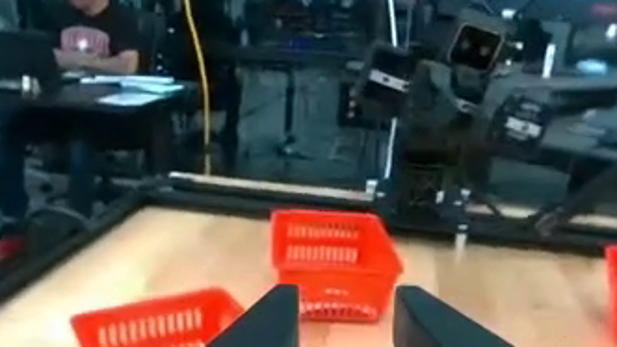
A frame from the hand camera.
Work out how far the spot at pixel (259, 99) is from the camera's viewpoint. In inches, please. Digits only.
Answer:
141.0
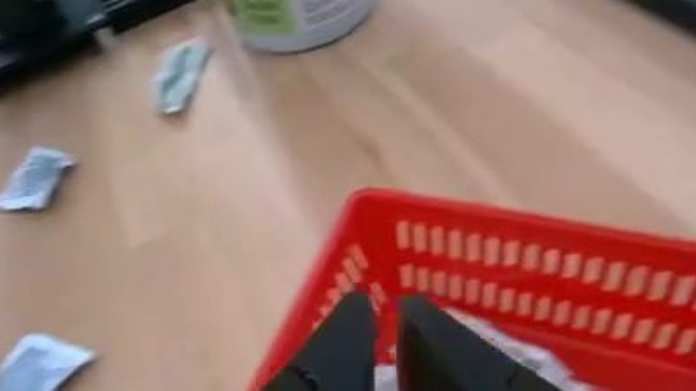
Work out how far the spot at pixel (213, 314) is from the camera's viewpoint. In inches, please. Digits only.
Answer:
10.9
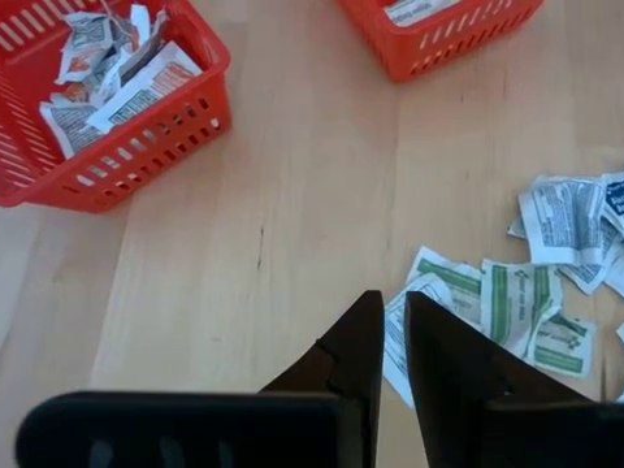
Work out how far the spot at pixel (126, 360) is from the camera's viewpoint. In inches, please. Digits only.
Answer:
8.2
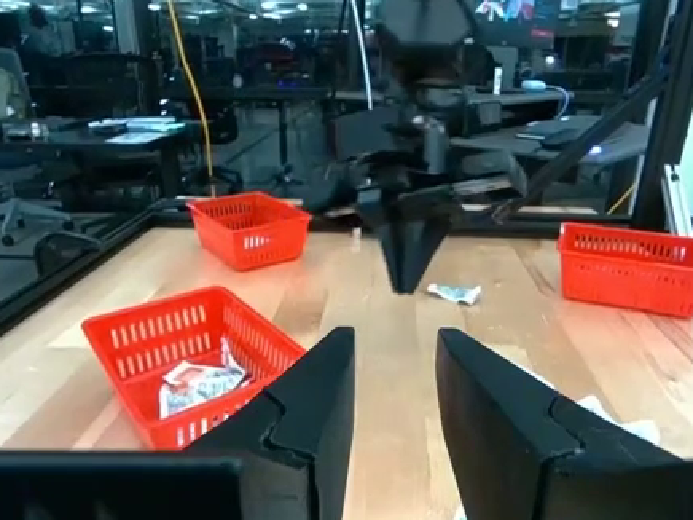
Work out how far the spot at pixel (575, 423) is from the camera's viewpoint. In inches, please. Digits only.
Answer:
2.6
